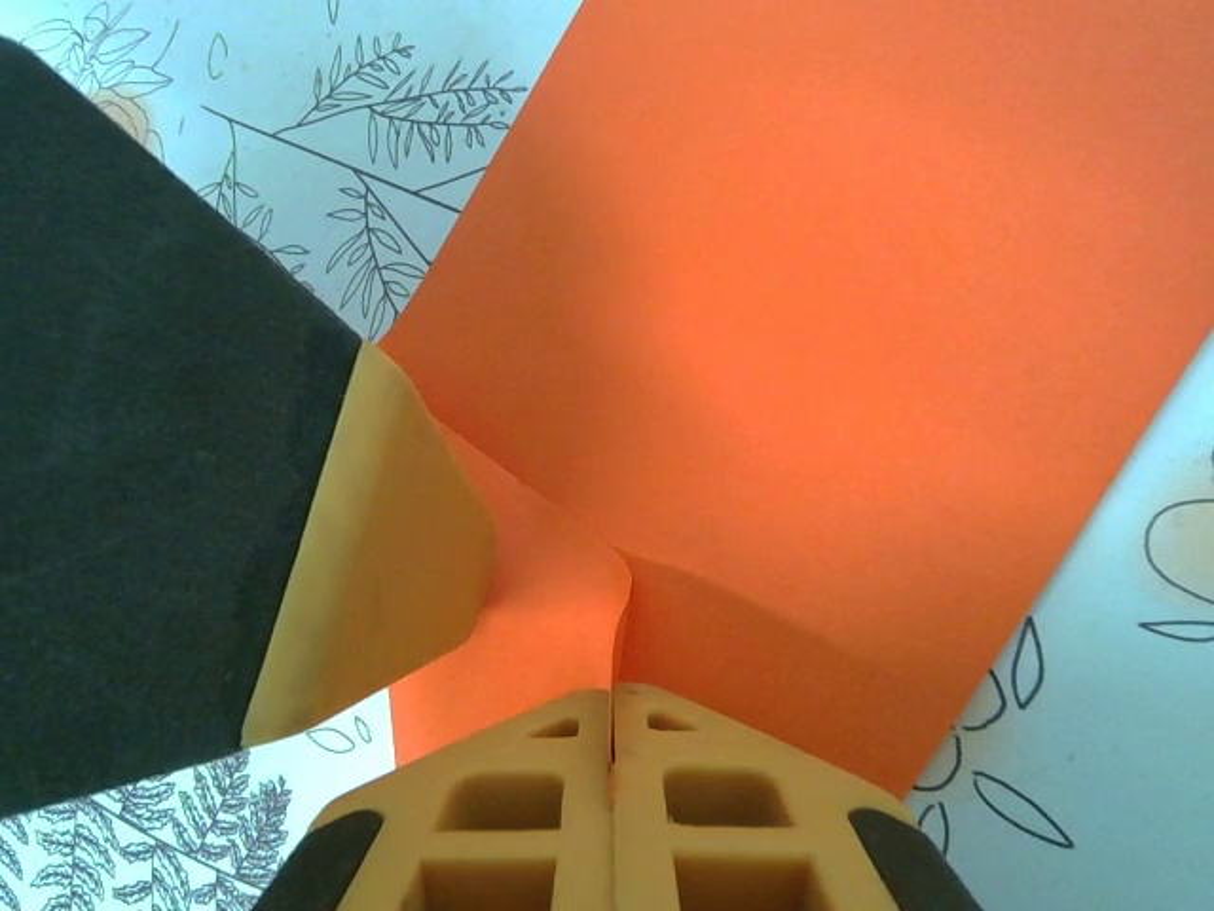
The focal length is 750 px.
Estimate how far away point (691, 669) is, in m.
0.094
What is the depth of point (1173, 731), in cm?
7.5
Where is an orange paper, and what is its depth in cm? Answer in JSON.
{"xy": [824, 295], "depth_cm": 9.6}
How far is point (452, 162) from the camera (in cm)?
12.5
